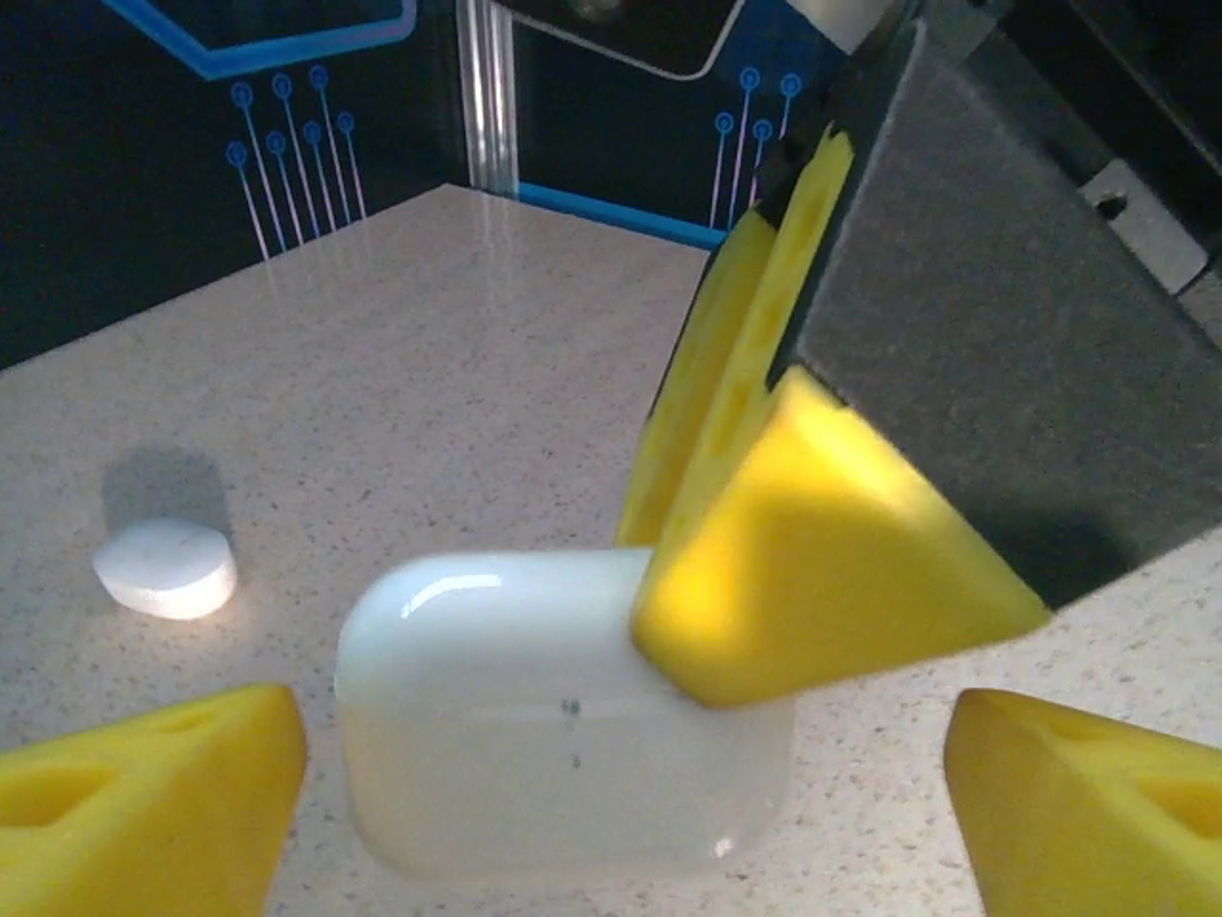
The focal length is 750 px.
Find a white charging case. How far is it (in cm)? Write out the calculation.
Pixel: (520, 746)
Edges: (340, 722), (792, 705)
Size in pixels = √((792 - 340)² + (722 - 705)²) = 452 px
Physical size ≈ 5.2 cm
Distance from the camera = focal length × physical size / size in pixels = 750 × 5.2 / 452 = 8.6 cm
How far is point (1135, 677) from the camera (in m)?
0.318
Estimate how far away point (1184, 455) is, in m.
0.068
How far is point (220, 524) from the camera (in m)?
0.376
